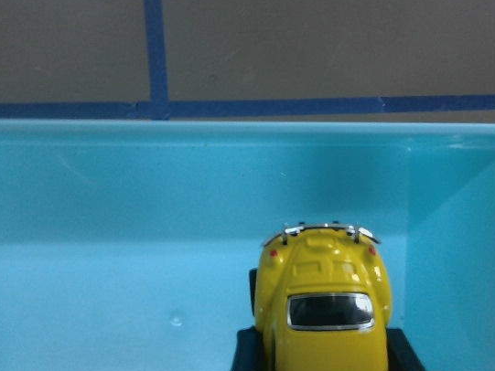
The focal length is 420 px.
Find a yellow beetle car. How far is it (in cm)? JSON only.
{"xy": [324, 337], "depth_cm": 13.2}
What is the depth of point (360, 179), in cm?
26.7
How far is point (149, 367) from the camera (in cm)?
26.7
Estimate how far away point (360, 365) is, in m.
0.131
